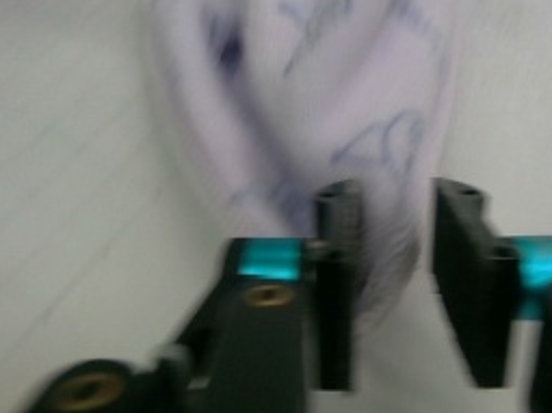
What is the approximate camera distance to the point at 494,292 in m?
0.071

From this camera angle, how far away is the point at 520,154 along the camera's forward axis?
0.156m

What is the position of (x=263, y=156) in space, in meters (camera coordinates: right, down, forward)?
(-0.004, -0.018, 0.170)

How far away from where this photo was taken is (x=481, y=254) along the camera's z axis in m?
0.072

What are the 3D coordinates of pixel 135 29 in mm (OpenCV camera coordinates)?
(-67, -87, 240)

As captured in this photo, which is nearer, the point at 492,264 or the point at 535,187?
the point at 492,264

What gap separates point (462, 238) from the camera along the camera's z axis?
0.082 m

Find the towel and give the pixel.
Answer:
[321, 50]

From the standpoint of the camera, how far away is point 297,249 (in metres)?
0.082

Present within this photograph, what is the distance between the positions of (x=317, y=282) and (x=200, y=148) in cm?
10.8

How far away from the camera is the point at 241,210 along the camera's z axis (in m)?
0.164

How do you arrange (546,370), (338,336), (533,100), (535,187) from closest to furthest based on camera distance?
(546,370) → (338,336) → (535,187) → (533,100)

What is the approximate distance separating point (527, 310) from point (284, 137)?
0.358 ft

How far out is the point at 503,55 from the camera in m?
0.182

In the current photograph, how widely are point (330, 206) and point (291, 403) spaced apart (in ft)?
0.156

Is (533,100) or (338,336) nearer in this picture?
(338,336)

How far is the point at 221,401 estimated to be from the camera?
0.051 metres
